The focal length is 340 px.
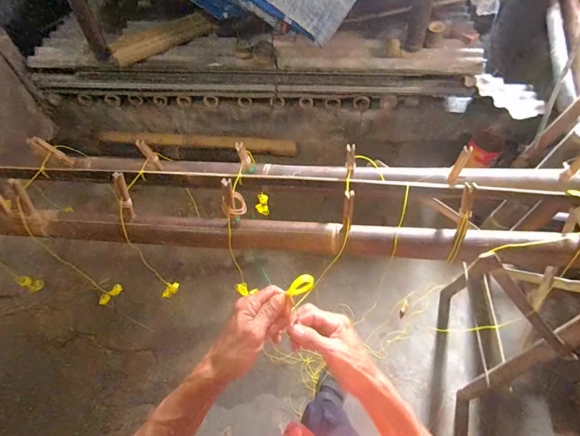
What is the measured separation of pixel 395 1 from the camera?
4.381 ft

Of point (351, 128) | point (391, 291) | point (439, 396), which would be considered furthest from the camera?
point (351, 128)

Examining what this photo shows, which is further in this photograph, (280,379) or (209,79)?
(209,79)

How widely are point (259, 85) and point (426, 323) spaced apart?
124.7cm

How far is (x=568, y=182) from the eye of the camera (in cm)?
58.1

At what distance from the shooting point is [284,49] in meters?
1.437

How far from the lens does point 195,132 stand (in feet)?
6.077

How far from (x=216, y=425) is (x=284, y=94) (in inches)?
53.50

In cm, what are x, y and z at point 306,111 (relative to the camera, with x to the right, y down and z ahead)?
(8.2, -51.6, 165.7)

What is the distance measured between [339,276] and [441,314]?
40.6cm

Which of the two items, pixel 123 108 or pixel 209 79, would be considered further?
pixel 123 108

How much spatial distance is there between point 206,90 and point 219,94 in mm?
62

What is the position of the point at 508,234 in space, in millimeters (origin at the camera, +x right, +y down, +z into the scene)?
(340, 26, 532)

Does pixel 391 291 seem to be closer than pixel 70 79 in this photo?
Yes

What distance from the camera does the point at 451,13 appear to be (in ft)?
4.577

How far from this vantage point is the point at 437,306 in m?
1.300

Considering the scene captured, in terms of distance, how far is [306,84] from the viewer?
1559 mm

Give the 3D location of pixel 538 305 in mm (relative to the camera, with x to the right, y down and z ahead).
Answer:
(586, 205, 806)

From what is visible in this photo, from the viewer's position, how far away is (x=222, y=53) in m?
1.499

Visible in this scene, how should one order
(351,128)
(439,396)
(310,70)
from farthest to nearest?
(351,128) > (310,70) > (439,396)

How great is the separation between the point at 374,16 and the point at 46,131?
164.8 centimetres

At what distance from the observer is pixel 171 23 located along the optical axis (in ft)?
4.763

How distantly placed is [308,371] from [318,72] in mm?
1225
